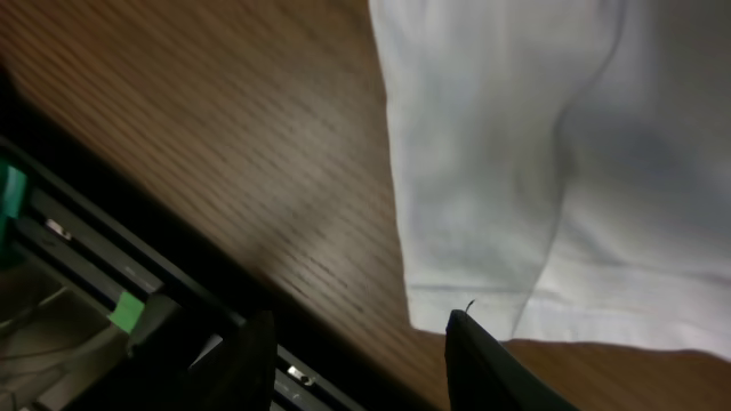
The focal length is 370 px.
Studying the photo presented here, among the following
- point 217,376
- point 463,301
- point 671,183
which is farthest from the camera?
point 463,301

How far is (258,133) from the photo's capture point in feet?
0.53

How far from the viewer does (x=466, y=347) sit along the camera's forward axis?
3.03 inches

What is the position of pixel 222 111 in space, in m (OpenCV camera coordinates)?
(-0.061, -0.041, 0.162)

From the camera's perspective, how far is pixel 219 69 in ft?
0.51

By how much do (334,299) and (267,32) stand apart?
0.397 feet

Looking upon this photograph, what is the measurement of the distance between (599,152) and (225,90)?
15.0cm

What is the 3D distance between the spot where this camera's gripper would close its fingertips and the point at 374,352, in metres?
0.10

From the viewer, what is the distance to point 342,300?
177mm

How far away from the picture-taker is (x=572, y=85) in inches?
5.09

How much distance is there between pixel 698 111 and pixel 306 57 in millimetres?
140

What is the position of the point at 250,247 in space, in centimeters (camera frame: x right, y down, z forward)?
(-5.4, 2.1, 18.0)

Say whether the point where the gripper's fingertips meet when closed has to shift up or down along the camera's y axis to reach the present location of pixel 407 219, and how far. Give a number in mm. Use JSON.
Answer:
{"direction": "up", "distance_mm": 28}

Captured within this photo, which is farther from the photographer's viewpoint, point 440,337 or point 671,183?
point 440,337

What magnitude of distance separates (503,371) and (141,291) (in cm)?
18.2

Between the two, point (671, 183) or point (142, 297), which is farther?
point (142, 297)

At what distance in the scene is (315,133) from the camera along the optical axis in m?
0.16

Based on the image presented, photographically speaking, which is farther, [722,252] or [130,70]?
[130,70]

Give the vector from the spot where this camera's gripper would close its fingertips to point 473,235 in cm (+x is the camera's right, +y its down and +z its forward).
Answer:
(4.6, -2.2, 5.9)

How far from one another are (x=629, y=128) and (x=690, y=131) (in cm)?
1.9

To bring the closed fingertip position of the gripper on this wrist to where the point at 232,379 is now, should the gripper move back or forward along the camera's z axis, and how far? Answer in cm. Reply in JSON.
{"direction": "back", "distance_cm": 3.1}

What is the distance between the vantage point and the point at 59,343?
20.3 cm

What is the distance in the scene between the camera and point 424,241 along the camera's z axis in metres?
0.16

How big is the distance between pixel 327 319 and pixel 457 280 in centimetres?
6.7

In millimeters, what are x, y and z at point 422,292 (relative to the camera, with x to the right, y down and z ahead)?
(27, 40, 167)

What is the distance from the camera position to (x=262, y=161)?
0.541 feet

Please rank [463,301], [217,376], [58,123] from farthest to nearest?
[58,123]
[463,301]
[217,376]
